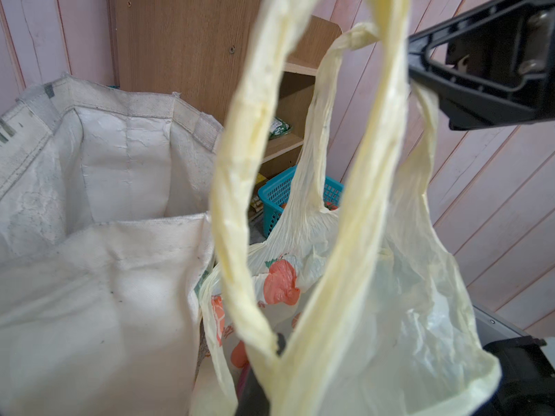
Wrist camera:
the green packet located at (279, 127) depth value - 52.0 centimetres.
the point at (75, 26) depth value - 37.6 centimetres.
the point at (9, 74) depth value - 33.5 centimetres.
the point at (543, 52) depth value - 13.0 centimetres.
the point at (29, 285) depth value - 9.9 centimetres.
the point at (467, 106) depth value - 14.4 centimetres.
